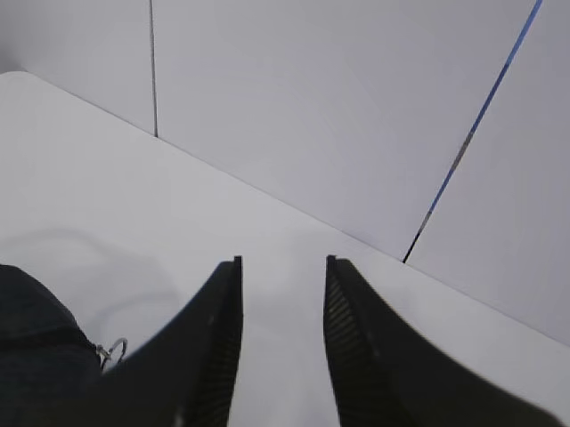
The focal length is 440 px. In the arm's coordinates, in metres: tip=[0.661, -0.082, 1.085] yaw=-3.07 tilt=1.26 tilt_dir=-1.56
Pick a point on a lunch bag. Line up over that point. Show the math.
Lunch bag: at (36, 348)
Where the gripper would land: below the picture
Gap right in the picture ≈ -0.102 m
Gap up in the picture ≈ 0.044 m
Picture right, in the arm's axes = (cos(yaw), sin(yaw)) = (cos(-3.07), sin(-3.07)) = (-0.997, -0.072)
Picture up, in the arm's axes = (-sin(yaw), cos(yaw)) = (0.072, -0.997)
Move = gap right × picture right + gap up × picture up = -0.102 × (-0.997, -0.072) + 0.044 × (0.072, -0.997) = (0.105, -0.037) m
Target = tip + move = (0.661, -0.082) + (0.105, -0.037) = (0.766, -0.119) m
Distance to move = √(0.105² + (-0.037)²) = 0.111 m
Lined up already (within 0.02 m)? 0.111 ≥ 0.02, so no
